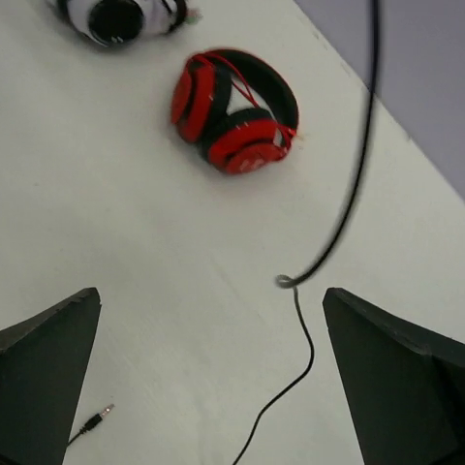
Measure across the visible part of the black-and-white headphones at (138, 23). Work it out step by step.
Real span ≈ 14.8 cm
Edge pixels: (70, 23), (184, 23)
Apparent span = 184 - 70 = 114 px
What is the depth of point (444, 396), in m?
0.073
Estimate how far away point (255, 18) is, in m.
0.599
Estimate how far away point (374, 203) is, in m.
0.546
